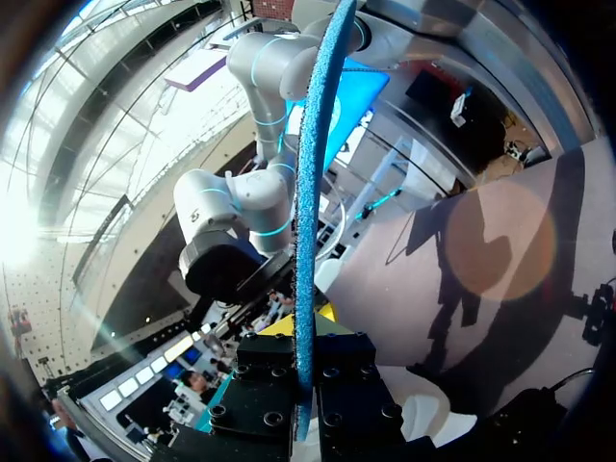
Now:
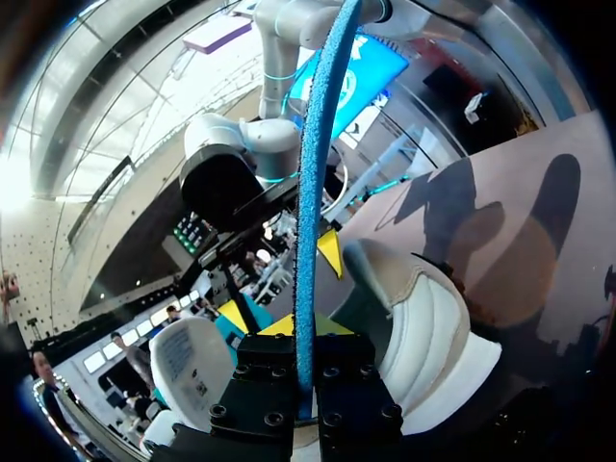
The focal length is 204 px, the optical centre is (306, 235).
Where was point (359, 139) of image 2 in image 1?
[350, 157]
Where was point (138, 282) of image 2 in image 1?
[147, 319]
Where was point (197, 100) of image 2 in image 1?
[187, 133]
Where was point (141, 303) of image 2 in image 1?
[152, 340]
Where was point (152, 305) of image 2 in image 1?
[164, 342]
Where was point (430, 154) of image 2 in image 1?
[423, 166]
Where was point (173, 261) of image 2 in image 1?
[181, 296]
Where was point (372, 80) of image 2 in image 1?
[356, 101]
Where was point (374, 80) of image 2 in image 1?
[358, 101]
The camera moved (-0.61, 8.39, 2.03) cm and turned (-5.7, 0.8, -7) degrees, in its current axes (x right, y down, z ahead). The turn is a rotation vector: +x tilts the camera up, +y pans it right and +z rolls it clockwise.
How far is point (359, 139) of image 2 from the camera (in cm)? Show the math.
In image 1: (350, 157)
Lens distortion: too large to triangulate
Estimated depth: about 389.5 cm
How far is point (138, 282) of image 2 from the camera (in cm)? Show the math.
In image 1: (147, 319)
Lens distortion: too large to triangulate
Estimated depth: about 522.3 cm
